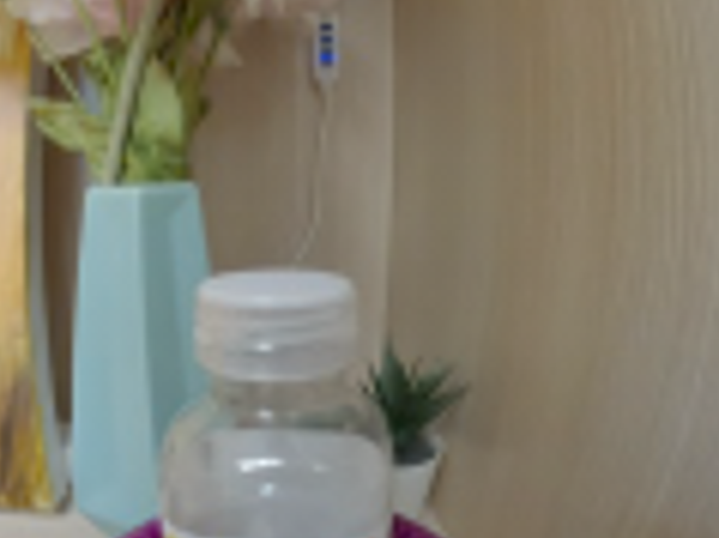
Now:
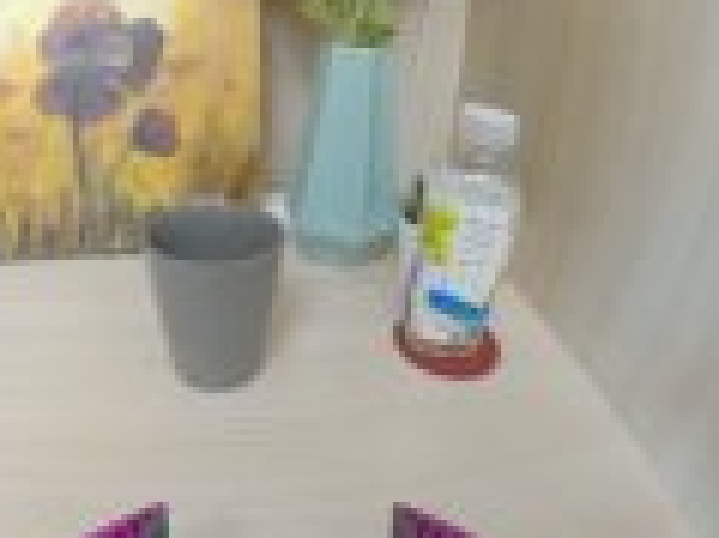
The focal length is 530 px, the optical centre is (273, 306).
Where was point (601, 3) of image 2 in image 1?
[594, 2]
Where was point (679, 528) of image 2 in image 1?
out of view
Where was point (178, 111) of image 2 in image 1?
out of view
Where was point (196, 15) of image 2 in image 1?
out of view
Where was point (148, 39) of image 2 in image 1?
out of view
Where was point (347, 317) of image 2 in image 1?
out of view
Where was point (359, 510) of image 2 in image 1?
out of view
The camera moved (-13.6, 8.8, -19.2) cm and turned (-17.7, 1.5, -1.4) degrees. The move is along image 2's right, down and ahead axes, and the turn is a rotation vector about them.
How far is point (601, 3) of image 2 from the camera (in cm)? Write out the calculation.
Match in image 1: (594, 2)
Lens distortion: too large to triangulate
Estimated depth ≈ 29.6 cm
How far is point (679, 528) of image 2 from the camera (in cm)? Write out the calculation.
Match in image 1: out of view, so can't triangulate
Estimated depth ≈ 24.2 cm
